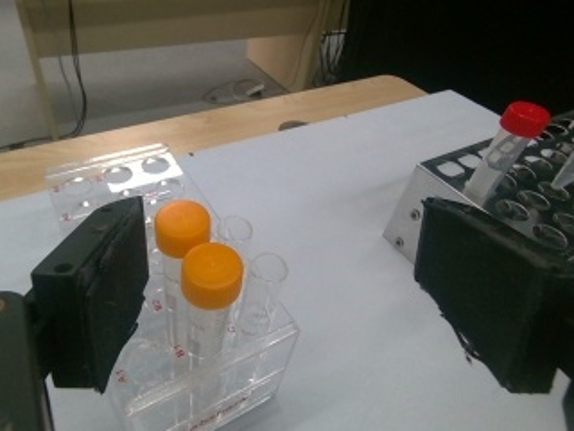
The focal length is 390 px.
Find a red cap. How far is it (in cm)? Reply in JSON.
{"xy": [526, 117], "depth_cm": 20.7}
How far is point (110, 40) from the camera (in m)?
1.372
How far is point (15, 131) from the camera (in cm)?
157.1
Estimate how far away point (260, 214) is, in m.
0.326
